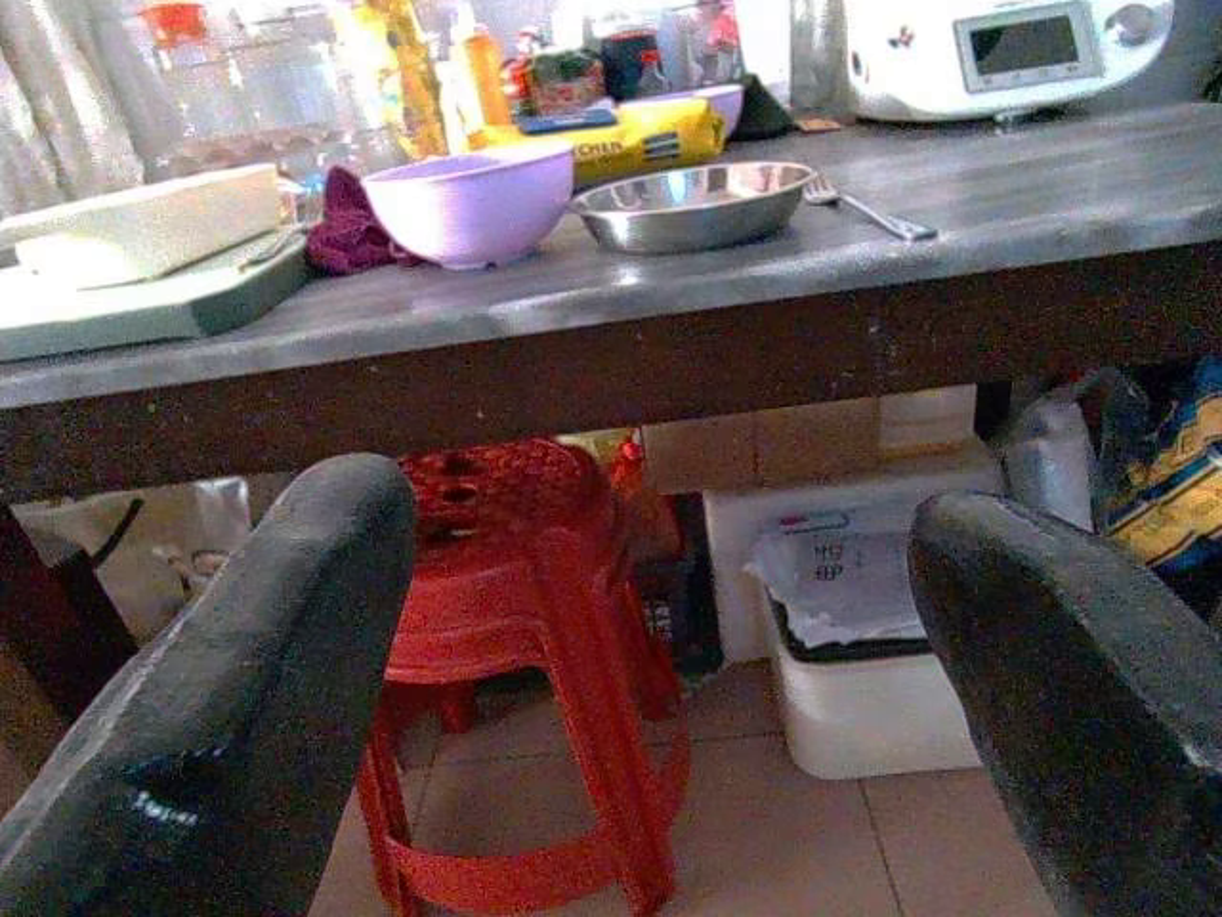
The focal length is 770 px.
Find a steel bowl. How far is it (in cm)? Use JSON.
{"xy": [715, 218], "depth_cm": 42.8}
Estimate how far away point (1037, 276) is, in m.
0.418
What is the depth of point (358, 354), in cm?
42.2
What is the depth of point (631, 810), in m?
0.757
